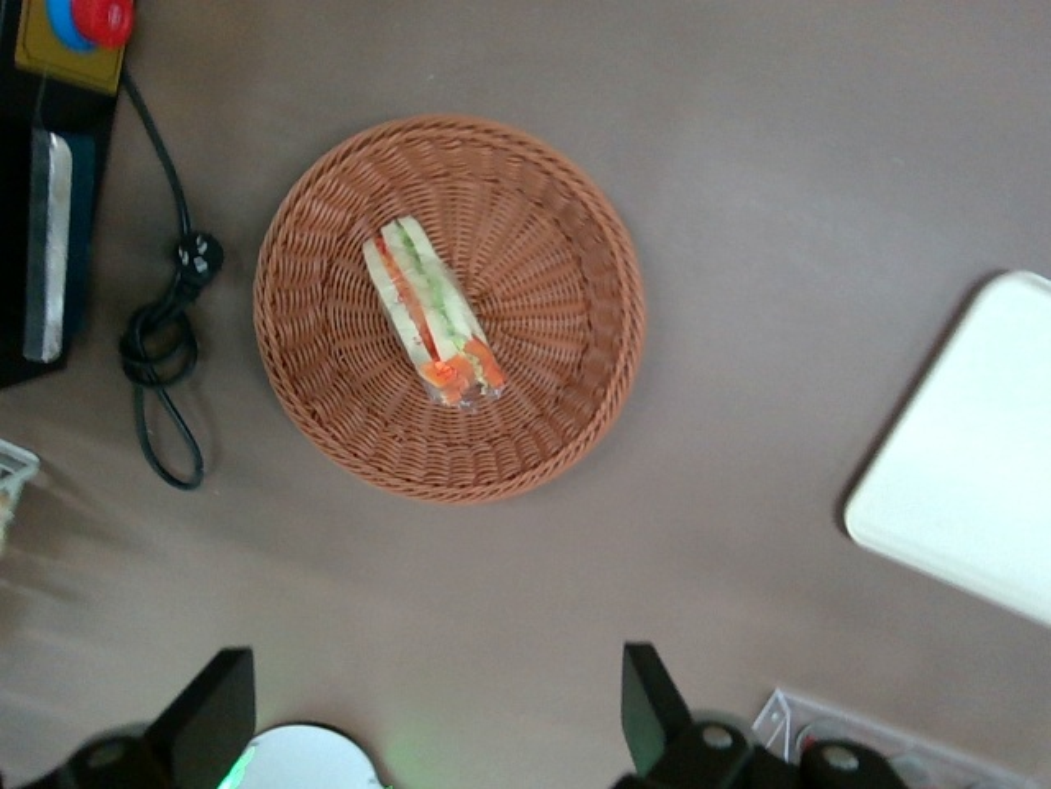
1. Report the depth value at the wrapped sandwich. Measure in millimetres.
~434 mm
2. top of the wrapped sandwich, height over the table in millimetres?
~129 mm
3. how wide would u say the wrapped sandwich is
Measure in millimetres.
~53 mm
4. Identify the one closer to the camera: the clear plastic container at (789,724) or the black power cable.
The black power cable
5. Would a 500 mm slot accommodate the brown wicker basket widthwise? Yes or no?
Yes
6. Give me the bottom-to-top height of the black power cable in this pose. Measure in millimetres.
~27 mm
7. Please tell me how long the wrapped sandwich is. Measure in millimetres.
~156 mm
